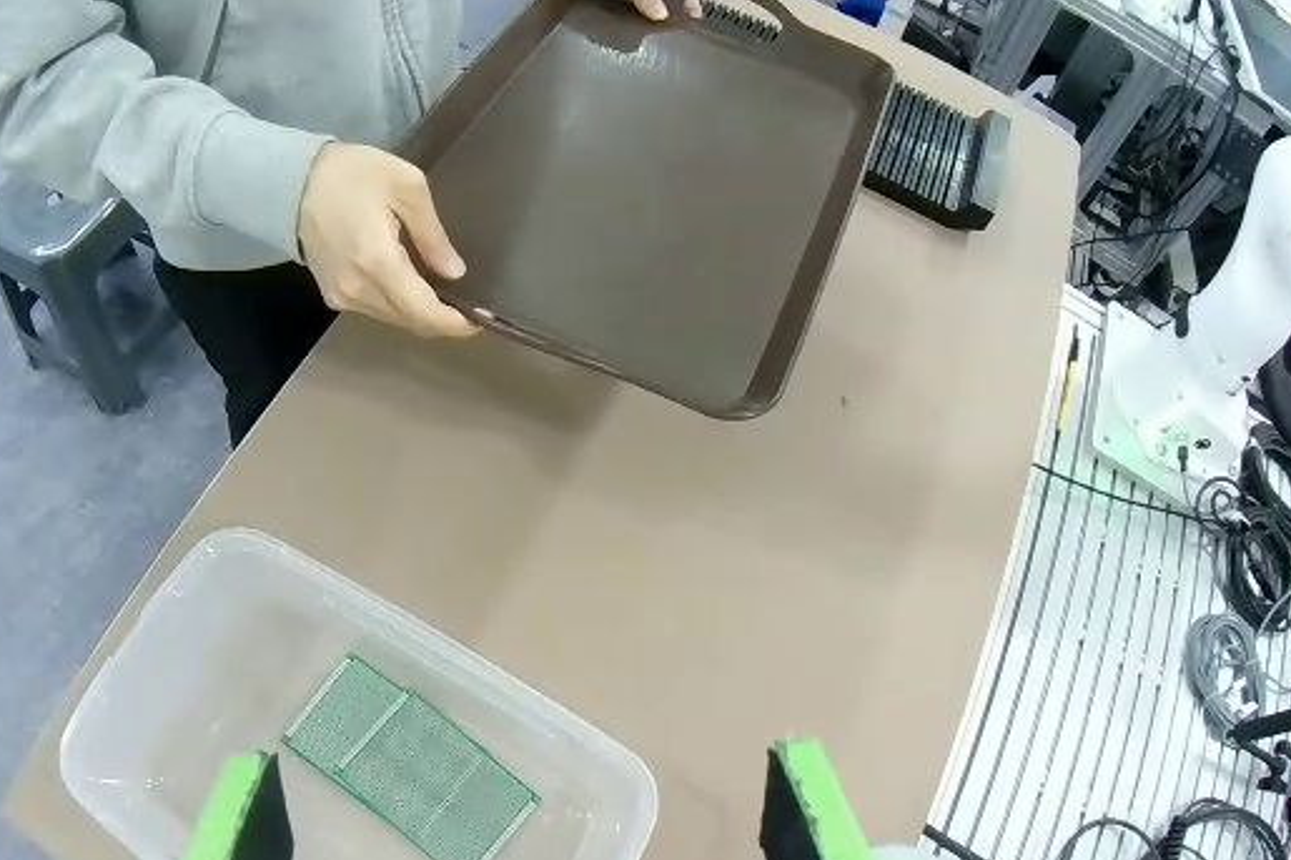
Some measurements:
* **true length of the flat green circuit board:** 163 millimetres
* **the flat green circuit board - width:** 82 millimetres
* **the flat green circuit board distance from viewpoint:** 584 millimetres
